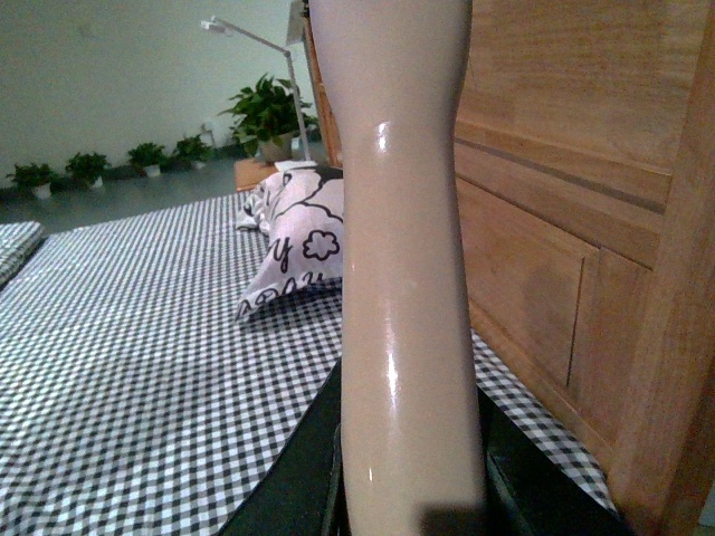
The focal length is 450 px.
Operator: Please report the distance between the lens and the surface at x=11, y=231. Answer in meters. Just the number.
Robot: 1.394
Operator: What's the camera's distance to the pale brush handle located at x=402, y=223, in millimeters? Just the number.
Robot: 84
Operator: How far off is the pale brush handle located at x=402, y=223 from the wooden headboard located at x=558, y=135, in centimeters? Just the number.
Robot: 42.5
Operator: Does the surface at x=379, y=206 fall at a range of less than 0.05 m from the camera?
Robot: Nope.
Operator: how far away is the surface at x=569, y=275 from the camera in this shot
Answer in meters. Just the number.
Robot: 0.472
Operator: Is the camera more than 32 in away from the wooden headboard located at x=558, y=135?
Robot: Nope.
